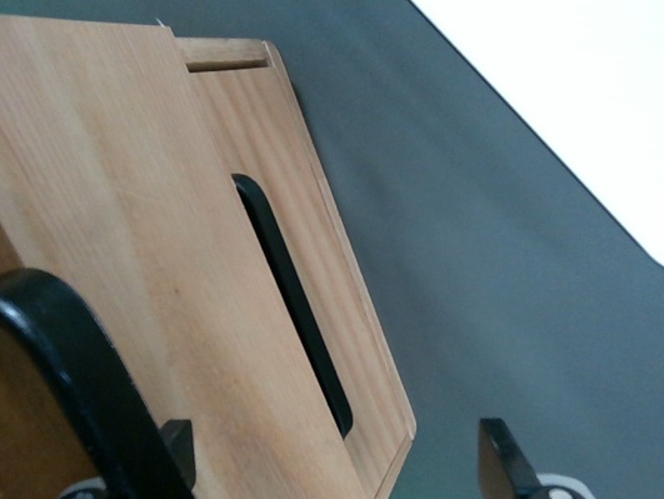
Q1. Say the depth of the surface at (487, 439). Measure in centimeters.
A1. The surface at (487, 439) sits about 12.1 cm away.

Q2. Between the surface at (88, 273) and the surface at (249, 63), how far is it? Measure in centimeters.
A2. Approximately 22.1 cm.

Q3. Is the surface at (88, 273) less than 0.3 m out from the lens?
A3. Yes.

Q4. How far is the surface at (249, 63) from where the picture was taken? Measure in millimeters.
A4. I'd estimate 324 mm.

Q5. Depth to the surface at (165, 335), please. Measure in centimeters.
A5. Close to 16.2 cm.

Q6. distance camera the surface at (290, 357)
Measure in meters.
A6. Estimated at 0.213 m.

